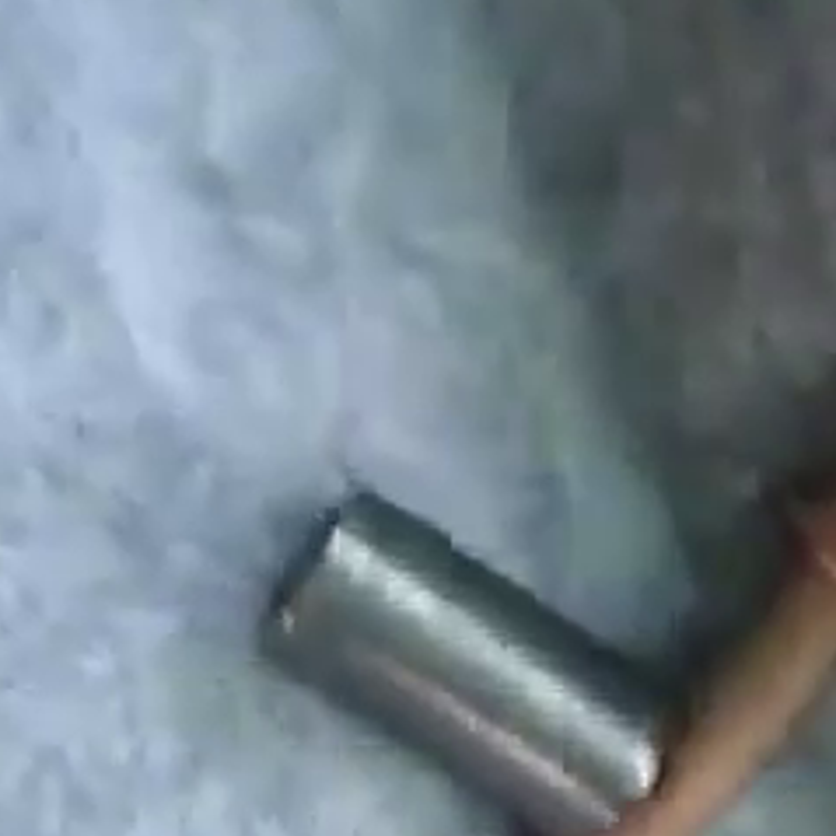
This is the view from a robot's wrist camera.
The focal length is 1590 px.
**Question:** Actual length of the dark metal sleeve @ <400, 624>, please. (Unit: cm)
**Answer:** 4.1 cm

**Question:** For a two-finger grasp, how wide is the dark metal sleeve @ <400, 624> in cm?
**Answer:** 1.8 cm

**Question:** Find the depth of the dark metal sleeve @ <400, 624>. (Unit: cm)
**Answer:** 14.8 cm

